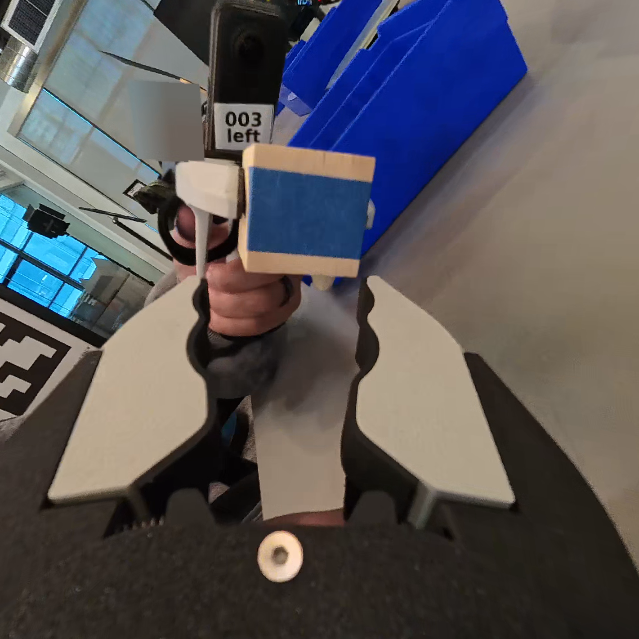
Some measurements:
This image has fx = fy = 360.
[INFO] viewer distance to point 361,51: 46.6 cm
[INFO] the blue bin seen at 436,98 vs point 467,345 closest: point 467,345
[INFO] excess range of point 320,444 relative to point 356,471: 20.9 cm
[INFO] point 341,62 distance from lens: 75.5 cm
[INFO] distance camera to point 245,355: 34.3 cm
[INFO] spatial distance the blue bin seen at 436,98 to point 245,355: 29.0 cm
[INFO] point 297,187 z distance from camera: 11.4 cm
